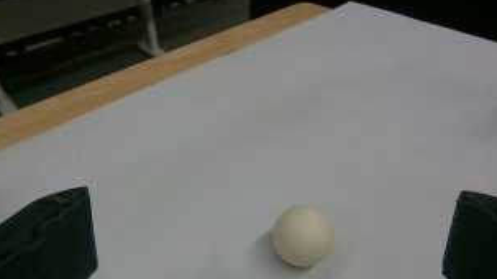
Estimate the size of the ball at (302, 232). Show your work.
Real size: about 4.0 cm
Endpoints: (302, 205), (302, 268)
Apparent size = 268 - 205 = 63 px
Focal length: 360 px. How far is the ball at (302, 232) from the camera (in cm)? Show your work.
Depth = focal length * real size / apparent size = 360 * 4.0 / 63 = 22.9 cm
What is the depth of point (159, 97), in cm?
39.8
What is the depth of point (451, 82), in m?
0.412
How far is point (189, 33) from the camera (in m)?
2.215
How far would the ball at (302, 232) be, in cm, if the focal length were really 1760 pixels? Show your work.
Depth = focal length * real size / apparent size = 1760 * 4.0 / 63 = 111.7 cm
